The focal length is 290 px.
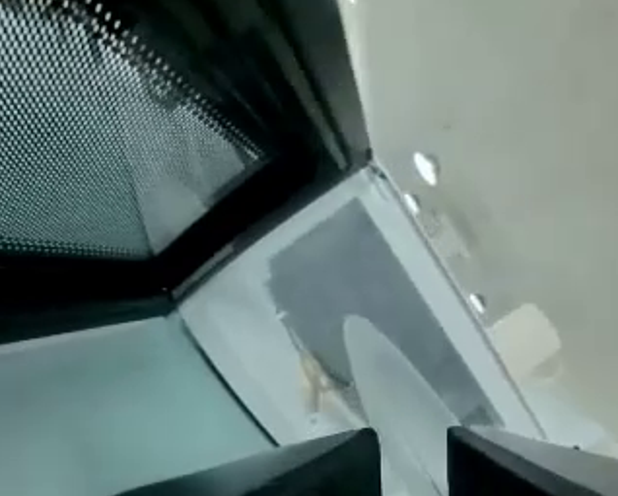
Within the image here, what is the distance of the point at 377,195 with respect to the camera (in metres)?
0.23

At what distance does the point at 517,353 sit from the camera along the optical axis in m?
0.31

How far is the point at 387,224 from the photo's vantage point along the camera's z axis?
0.23 m

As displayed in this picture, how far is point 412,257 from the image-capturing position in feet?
0.75

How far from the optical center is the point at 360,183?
0.780 feet
